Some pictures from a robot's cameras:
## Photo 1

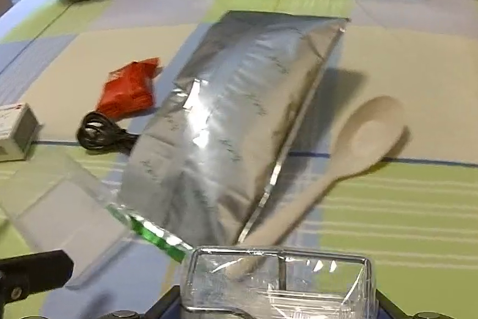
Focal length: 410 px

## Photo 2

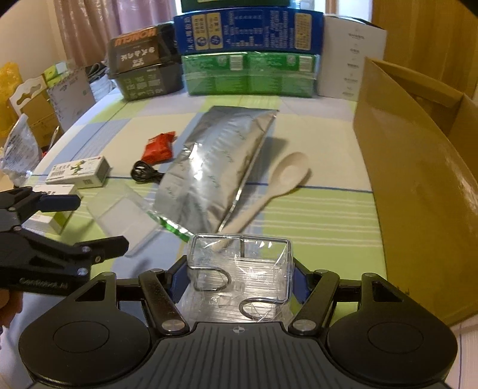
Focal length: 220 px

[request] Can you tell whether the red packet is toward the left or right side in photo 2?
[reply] left
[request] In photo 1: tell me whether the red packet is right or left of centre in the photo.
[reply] left
